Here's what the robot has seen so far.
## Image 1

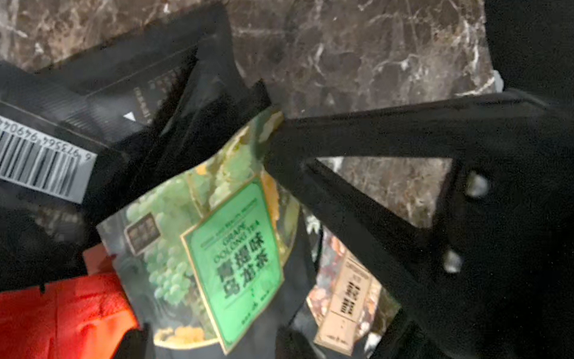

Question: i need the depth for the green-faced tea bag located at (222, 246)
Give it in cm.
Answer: 14.1

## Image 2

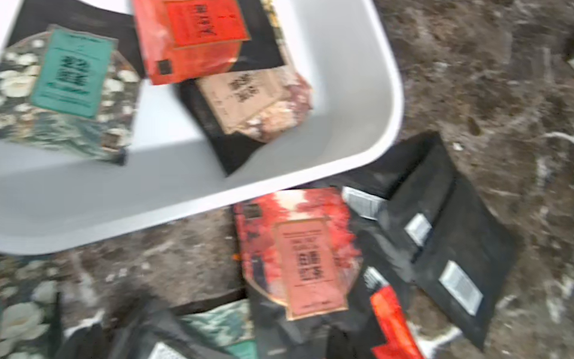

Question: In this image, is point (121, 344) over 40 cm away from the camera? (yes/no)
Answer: no

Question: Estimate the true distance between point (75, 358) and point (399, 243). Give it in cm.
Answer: 24.6

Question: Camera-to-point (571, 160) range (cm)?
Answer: 42.2

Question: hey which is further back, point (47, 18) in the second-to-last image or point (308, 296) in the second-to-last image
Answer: point (308, 296) in the second-to-last image

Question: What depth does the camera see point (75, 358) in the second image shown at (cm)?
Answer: 8.2

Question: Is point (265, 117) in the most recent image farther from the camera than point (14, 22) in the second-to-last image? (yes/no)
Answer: yes

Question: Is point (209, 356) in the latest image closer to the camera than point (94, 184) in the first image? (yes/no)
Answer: no

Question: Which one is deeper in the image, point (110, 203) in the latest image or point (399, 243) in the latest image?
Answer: point (399, 243) in the latest image

